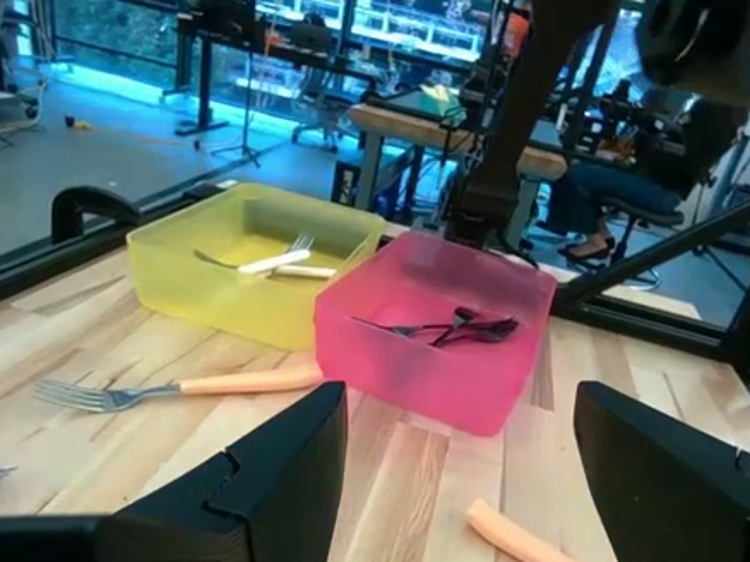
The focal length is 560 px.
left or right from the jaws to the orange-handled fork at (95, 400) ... Left.
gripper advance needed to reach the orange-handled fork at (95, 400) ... 9.7 inches.
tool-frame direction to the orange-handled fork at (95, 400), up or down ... Down.
